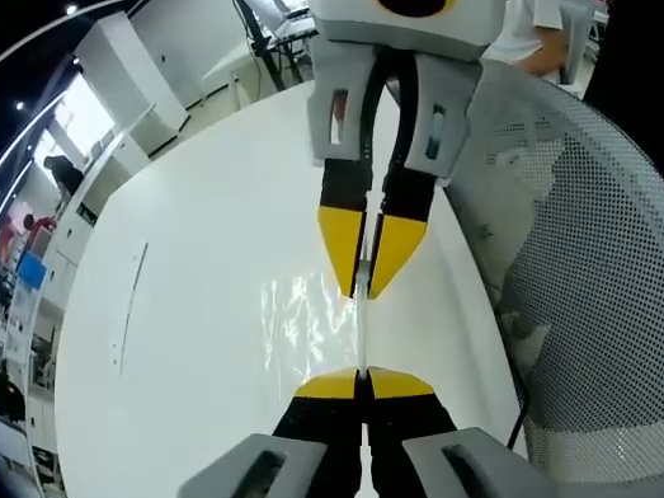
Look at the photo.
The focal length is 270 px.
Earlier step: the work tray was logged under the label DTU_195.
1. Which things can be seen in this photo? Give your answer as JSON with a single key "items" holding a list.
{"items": ["two grippers with yellow and black fingers", "white table", "clear plastic bag", "thin white strip", "grey mesh surface", "white cabinets", "people in the background"]}
2. depth check: the point at (135, 247) vs the point at (516, 100), which is farther
Reply in plain English.
Of the pair the point at (135, 247) and the point at (516, 100), the one farther out is the point at (135, 247).
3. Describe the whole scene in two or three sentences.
Two grippers with yellow and black fingers meet over a white table, with a thin pale item between them. A clear, shiny plastic bag lies flat on the table, and a thin strip rests further to the left. Behind the table is a bright room with white cabinets, desks and a few people.
4. Tell me the distance between the camera and the spot at (314, 318). Reply in plain English.
The spot at (314, 318) sits 10.9 inches from the camera.
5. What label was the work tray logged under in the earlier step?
DTU_195
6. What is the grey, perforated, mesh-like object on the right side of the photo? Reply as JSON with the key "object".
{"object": "mesh chair back"}
7. Please tell me the depth of the table at (174, 357) as seen from the camera. Reply in plain English.
The estimated depth of the table at (174, 357) from the camera is 12.2 inches.
8. between the point at (483, 365) and the point at (191, 248) which is further from camera
Reply in plain English.
Between the point at (483, 365) and the point at (191, 248), the greater distance from the camera belongs to the point at (191, 248).
